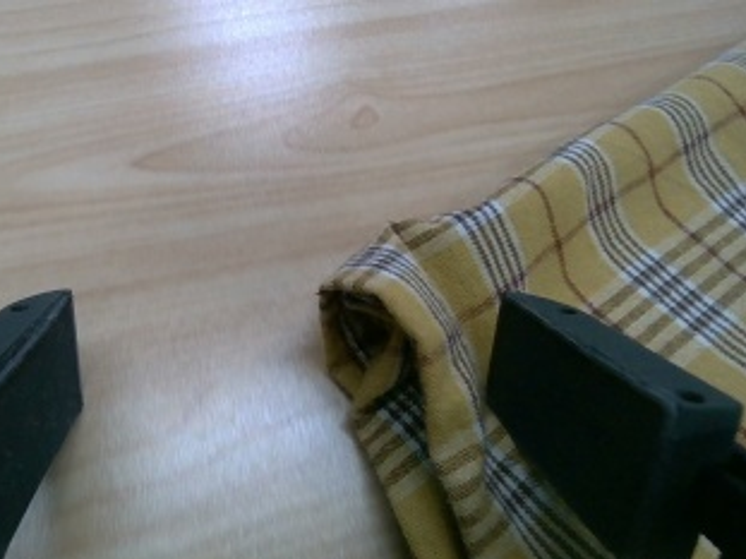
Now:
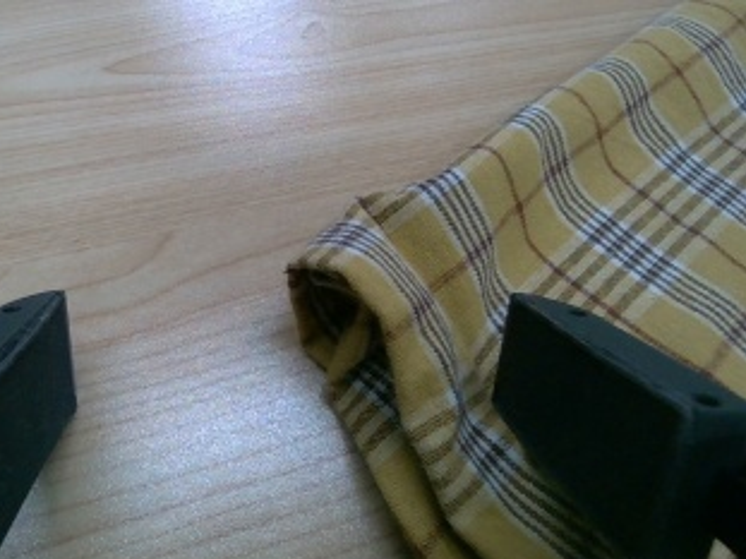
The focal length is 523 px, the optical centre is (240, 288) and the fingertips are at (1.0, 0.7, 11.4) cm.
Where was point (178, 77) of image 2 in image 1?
[217, 176]
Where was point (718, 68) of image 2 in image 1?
out of view
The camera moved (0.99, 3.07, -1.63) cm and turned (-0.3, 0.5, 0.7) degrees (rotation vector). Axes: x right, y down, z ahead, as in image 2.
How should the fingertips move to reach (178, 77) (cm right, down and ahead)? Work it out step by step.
Match in image 1: (217, 176)
Lens distortion: small
Without the rotation = (217, 176) rotated by (0.3, -0.5, -0.7) degrees = (211, 173)
Parallax in y = 173 - 77 = 96 px
Pixels from centre = 173 - 288 = -115 px
Depth = (focal length · move down - pixels from centre · move ahead) / parallax = (523 · 3.07 - (-115) · (-1.63)) / 96 = (1605.61 - 187.45) / 96 = 1418.16 / 96 = 14.8 cm
Right of the camera = (x - centre x) · depth / focal length = (178 - 240) · 14.8 / 523 = -1.8 cm
Down from the camera = (y - centre y) · depth / focal length = (77 - 288) · 14.8 / 523 = -6.0 cm
Offset = (right, down, depth) - fingertips = (-1.8, -6.0, 14.8) - (1.0, 0.7, 11.4) = (-2.8, -6.7, 3.4) cm
Between the fingers? no
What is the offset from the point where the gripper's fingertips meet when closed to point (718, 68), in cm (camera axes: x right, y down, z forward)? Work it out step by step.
Match in image 1: out of view, so can't triangulate
Depth by eye ≈ 14.1 cm
Right of the camera = (x - centre x) · depth / focal length = (718 - 240) · 14.1 / 523 = 12.9 cm
Down from the camera = (y - centre y) · depth / focal length = (68 - 288) · 14.1 / 523 = -5.9 cm
Offset = (right, down, depth) - fingertips = (12.9, -5.9, 14.1) - (1.0, 0.7, 11.4) = (11.9, -6.6, 2.7) cm
Between the fingers? no
